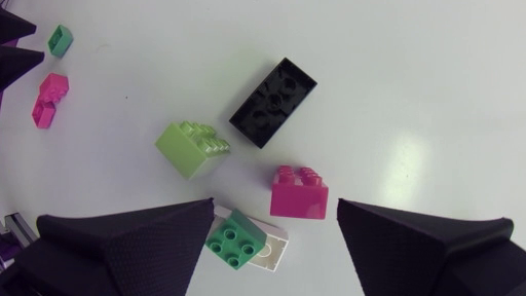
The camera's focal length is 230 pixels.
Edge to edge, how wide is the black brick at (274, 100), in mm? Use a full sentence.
The span of the black brick at (274, 100) from edge to edge is 32 mm.
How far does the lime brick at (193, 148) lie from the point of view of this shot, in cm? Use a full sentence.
From where the picture was taken, the lime brick at (193, 148) is about 12.7 cm away.
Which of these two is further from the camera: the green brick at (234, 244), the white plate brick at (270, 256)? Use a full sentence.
Of the green brick at (234, 244) and the white plate brick at (270, 256), the one sitting further away is the white plate brick.
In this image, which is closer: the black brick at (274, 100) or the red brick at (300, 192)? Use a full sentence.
When the black brick at (274, 100) and the red brick at (300, 192) are compared by distance to the camera, the closer is the red brick.
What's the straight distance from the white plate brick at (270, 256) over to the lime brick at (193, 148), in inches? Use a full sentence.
The lime brick at (193, 148) lies at a distance from the white plate brick at (270, 256) of about 4.1 in.
